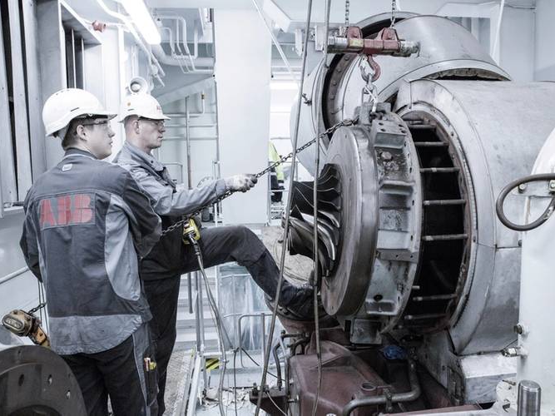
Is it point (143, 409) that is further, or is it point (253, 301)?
point (253, 301)

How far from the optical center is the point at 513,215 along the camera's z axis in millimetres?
1109

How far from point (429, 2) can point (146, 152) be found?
2.17m

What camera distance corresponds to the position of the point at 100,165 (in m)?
1.40

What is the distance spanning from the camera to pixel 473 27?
11.8 feet

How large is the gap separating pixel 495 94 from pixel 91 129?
1.27m

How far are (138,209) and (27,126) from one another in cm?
88

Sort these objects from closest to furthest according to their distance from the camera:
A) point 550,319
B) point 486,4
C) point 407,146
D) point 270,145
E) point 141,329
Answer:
point 550,319
point 407,146
point 141,329
point 486,4
point 270,145

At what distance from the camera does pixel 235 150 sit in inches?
131

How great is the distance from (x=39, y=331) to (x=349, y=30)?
1.25 meters

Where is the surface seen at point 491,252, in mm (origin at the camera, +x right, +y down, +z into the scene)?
(532, 111, 1108)

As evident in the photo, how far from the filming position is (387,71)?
1.70m

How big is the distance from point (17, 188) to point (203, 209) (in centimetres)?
75

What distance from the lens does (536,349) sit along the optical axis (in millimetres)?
854

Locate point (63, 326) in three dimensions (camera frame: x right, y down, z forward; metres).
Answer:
(-0.64, 0.36, 1.36)

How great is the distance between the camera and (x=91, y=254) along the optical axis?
4.42 feet

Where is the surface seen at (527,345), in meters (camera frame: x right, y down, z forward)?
(0.49, 0.27, 0.87)

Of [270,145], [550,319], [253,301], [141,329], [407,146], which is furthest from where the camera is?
[270,145]

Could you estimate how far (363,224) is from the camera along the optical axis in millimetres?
1142

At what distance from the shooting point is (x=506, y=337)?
1.20 metres

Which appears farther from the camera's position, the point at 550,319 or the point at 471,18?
the point at 471,18

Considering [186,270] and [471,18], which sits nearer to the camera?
[186,270]

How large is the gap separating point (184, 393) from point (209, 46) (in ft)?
15.8
